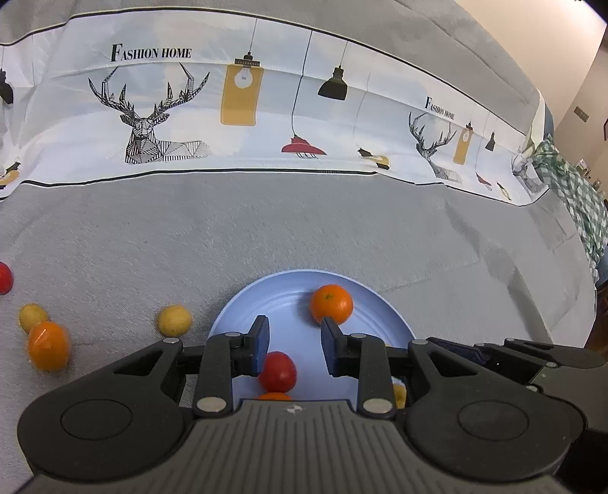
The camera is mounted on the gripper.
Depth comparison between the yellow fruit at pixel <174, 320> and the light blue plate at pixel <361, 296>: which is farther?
the light blue plate
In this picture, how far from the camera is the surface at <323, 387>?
226mm
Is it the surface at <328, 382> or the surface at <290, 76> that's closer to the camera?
the surface at <328, 382>
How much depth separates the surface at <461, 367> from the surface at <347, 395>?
153mm
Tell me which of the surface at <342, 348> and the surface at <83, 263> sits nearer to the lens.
the surface at <342, 348>
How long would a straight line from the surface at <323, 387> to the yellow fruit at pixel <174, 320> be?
138mm
